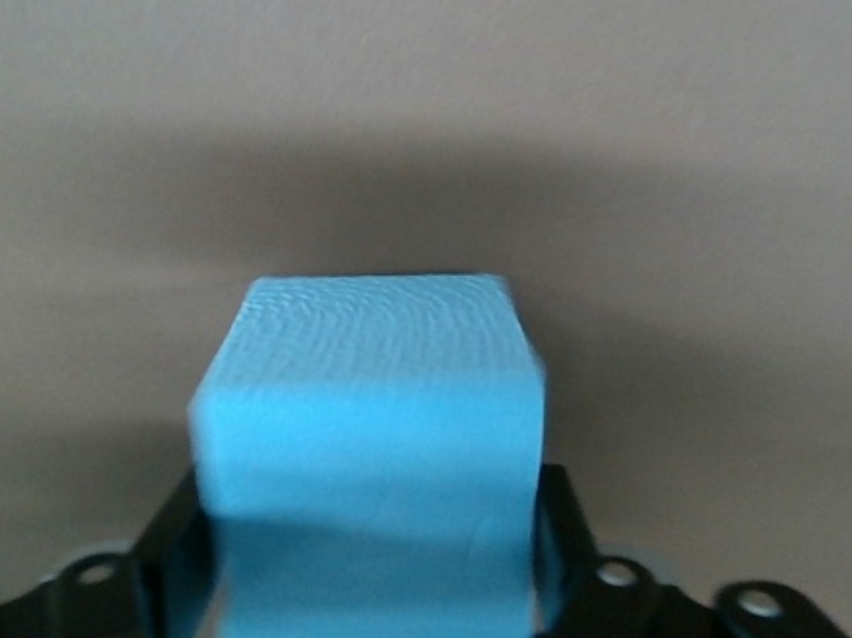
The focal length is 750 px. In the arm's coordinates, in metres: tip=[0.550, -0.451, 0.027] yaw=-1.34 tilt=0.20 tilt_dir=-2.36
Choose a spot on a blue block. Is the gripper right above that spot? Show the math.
Blue block: at (369, 467)
Where the gripper would land: (379, 497)
Gap right in the image ≈ -0.002 m
Gap up in the image ≈ 0.025 m
Image right, in the arm's axes = (cos(yaw), sin(yaw)) = (cos(-1.34), sin(-1.34)) = (0.229, -0.973)
Image up, in the arm's axes = (-sin(yaw), cos(yaw)) = (0.973, 0.229)
Move = gap right × image right + gap up × image up = -0.002 × (0.229, -0.973) + 0.025 × (0.973, 0.229) = (0.024, 0.008) m
New position = tip + move = (0.550, -0.451) + (0.024, 0.008) = (0.574, -0.443) m
Distance to move = √(0.024² + 0.008²) = 0.025 m
Lined up (within 0.02 m)? 0.025 ≥ 0.02, so no
